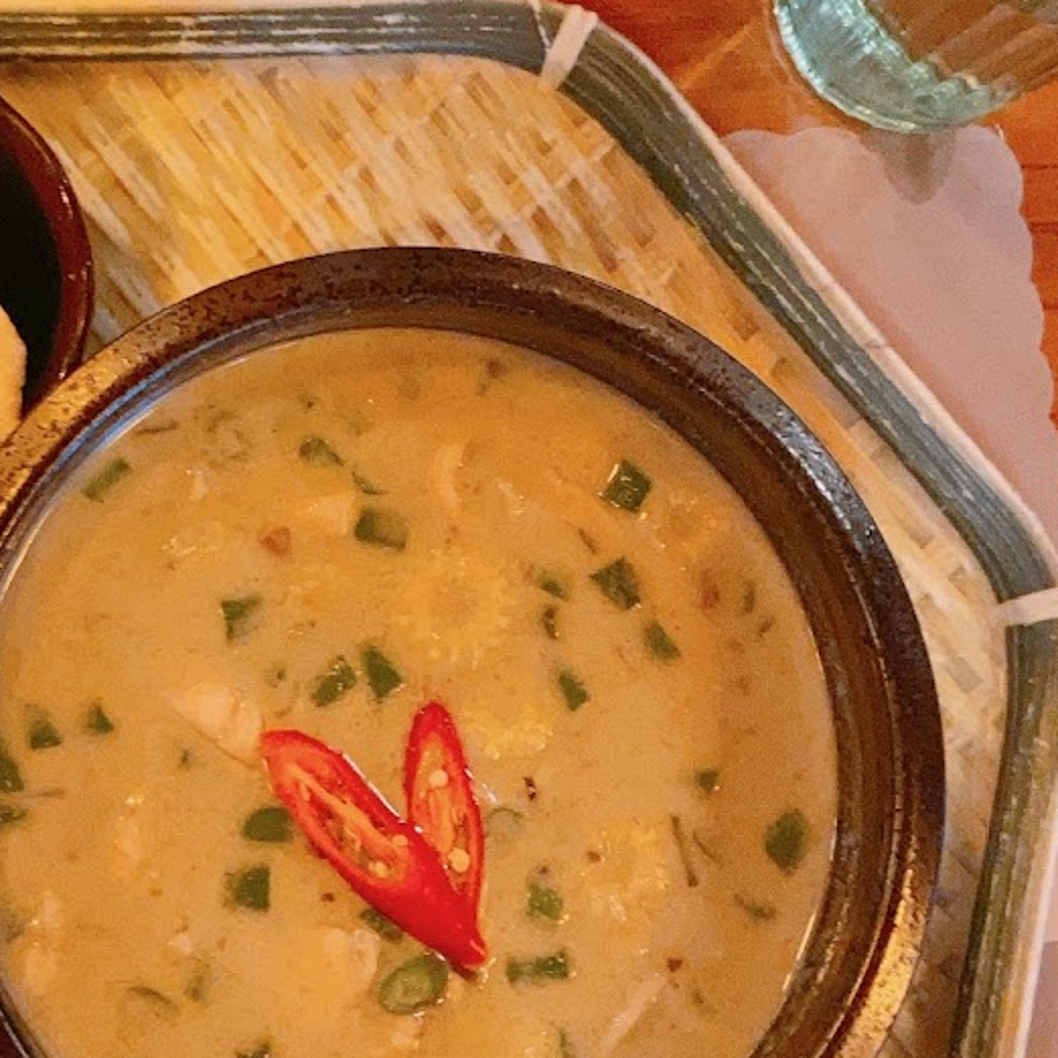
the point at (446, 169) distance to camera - 52.7cm
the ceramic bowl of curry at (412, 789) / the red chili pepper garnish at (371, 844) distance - 1.1cm
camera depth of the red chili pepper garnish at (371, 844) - 46.0cm
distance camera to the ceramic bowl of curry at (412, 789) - 46.4cm
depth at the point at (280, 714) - 46.5cm
